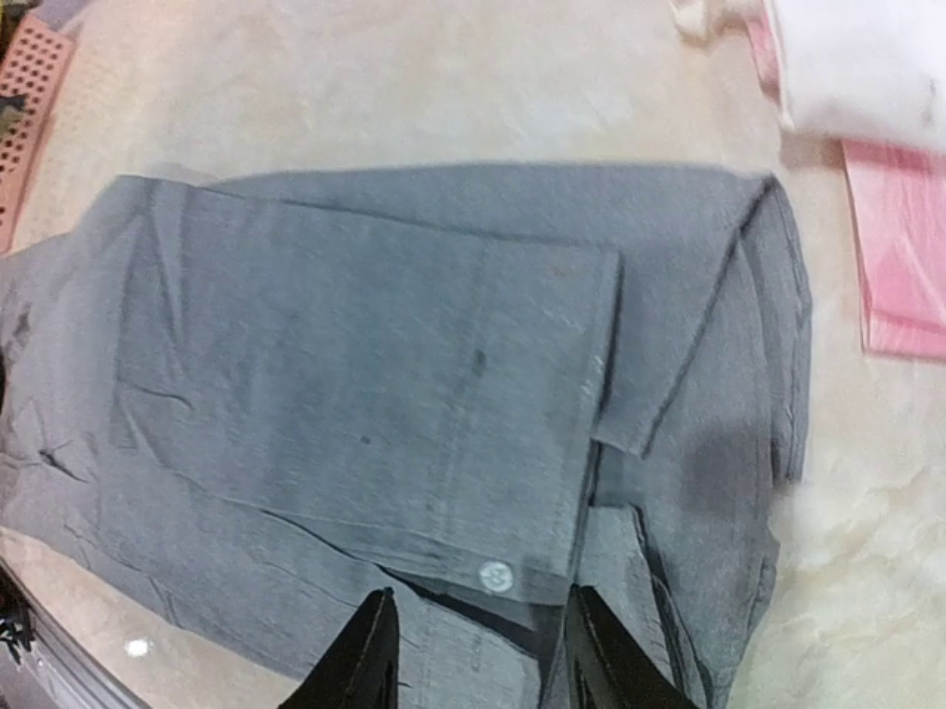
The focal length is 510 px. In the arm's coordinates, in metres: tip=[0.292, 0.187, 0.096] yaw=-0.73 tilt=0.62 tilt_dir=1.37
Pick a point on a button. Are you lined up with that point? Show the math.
Button: pixel (494, 572)
Spot straight below the gripper: (555, 526)
Offset right in the picture: about -0.022 m
Offset up in the picture: about -0.019 m
Picture right, in the arm's axes = (cos(yaw), sin(yaw)) = (cos(-0.73), sin(-0.73)) = (0.745, -0.667)
Picture up, in the arm's axes = (-sin(yaw), cos(yaw)) = (0.667, 0.745)
Move = offset right * picture right + offset up * picture up = -0.022 * (0.745, -0.667) + (-0.019) * (0.667, 0.745) = (-0.029, 0.001) m
Goal = tip + move = (0.292, 0.187) + (-0.029, 0.001) = (0.263, 0.188) m
Length of the move = sqrt((-0.029)^2 + 0.001^2) = 0.029 m
Lined up (within 0.02 m)? 0.029 >= 0.02, so no
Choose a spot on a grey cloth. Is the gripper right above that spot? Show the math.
Grey cloth: pixel (300, 392)
Spot straight below the gripper: (555, 526)
Offset right in the picture: about -0.109 m
Offset up in the picture: about 0.049 m
Picture right, in the arm's axes = (cos(yaw), sin(yaw)) = (cos(-0.73), sin(-0.73)) = (0.745, -0.667)
Picture up, in the arm's axes = (-sin(yaw), cos(yaw)) = (0.667, 0.745)
Move = offset right * picture right + offset up * picture up = -0.109 * (0.745, -0.667) + 0.049 * (0.667, 0.745) = (-0.049, 0.109) m
Goal = tip + move = (0.292, 0.187) + (-0.049, 0.109) = (0.243, 0.296) m
Length of the move = sqrt((-0.049)^2 + 0.109^2) = 0.120 m
Lined up (within 0.02 m)? 0.120 >= 0.02, so no
